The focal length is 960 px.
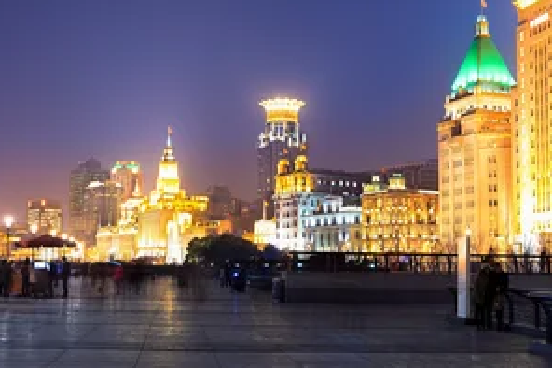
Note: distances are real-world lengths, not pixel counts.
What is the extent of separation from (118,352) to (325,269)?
27.8 metres

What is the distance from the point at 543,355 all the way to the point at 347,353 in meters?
3.36

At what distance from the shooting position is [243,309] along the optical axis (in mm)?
31938

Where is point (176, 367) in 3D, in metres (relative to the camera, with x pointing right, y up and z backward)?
(-1.46, -2.67, -13.99)

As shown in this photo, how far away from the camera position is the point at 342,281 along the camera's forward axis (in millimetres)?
40500

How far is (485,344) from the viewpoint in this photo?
18.6 meters

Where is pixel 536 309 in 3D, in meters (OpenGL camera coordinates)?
(5.52, -2.66, -20.59)

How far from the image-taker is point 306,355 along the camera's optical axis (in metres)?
16.0

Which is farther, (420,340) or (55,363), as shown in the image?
(420,340)

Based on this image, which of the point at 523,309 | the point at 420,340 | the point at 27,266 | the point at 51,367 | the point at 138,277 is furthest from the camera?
the point at 138,277

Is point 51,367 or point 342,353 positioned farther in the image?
point 342,353

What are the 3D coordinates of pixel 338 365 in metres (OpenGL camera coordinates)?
(0.94, -2.74, -14.61)

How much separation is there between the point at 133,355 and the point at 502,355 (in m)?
6.24

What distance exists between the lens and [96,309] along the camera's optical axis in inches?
1201

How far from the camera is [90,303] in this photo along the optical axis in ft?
113

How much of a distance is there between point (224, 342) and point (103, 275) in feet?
102

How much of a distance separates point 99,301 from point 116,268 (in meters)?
14.3

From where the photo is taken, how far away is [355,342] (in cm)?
1872

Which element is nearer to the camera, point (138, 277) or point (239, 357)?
point (239, 357)

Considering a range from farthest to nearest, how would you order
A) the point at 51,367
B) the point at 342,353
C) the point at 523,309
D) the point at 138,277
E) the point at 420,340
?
1. the point at 138,277
2. the point at 523,309
3. the point at 420,340
4. the point at 342,353
5. the point at 51,367

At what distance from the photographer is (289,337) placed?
20.0 meters

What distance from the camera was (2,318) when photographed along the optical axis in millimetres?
25118

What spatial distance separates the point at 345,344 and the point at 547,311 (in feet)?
12.2
